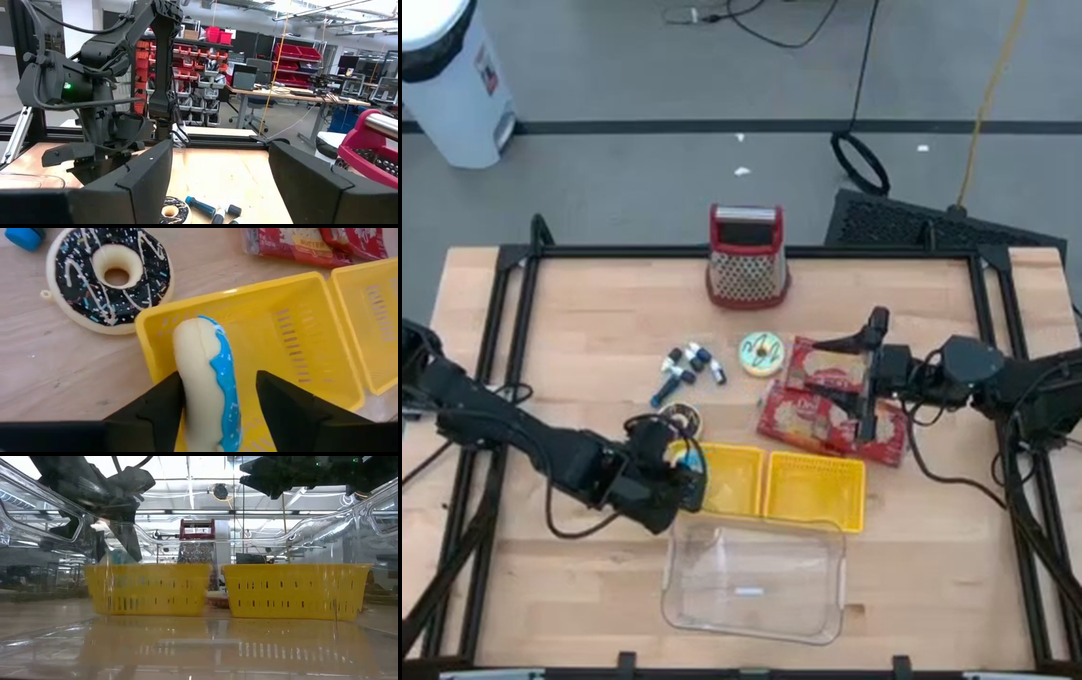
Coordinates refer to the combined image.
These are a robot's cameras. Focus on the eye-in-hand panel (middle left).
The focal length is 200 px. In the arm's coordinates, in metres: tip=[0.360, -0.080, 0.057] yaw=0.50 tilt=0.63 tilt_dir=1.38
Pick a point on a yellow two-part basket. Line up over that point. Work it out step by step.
Yellow two-part basket: pixel (298, 334)
Spot straight below the gripper: (219, 377)
Error right in the image ~ 0.104 m
Error up in the image ~ 0.036 m
Image right, in the arm's axes = (cos(yaw), sin(yaw)) = (cos(0.50), sin(0.50)) = (0.878, 0.479)
Image up, in the arm's axes = (-sin(yaw), cos(yaw)) = (-0.479, 0.878)
Move = error right * image right + error up * image up = 0.104 * (0.878, 0.479) + 0.036 * (-0.479, 0.878) = (0.074, 0.081) m
Target = tip + move = (0.360, -0.080) + (0.074, 0.081) = (0.434, 0.001) m
Distance to move = sqrt(0.074**2 + 0.081**2) = 0.110 m
Already lined up (within 0.02 m)? 0.110 >= 0.02, so no
